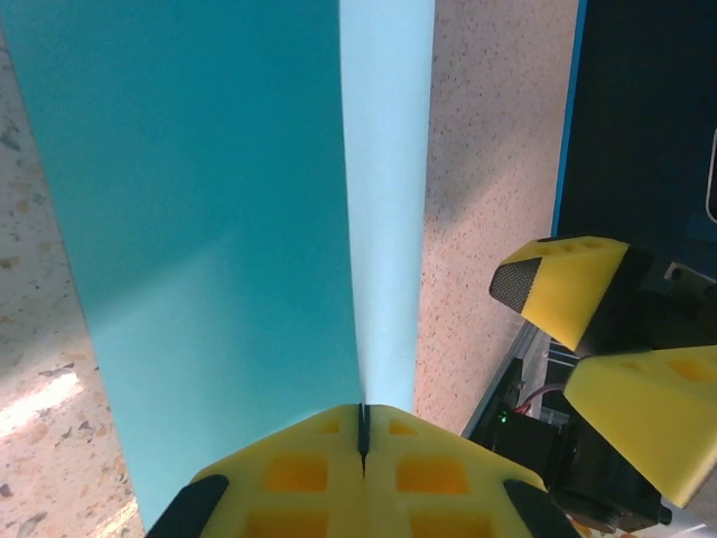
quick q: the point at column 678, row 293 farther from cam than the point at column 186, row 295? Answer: yes
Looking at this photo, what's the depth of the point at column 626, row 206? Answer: Somewhere near 57.6 centimetres.
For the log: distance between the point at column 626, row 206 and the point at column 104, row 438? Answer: About 64.1 centimetres.
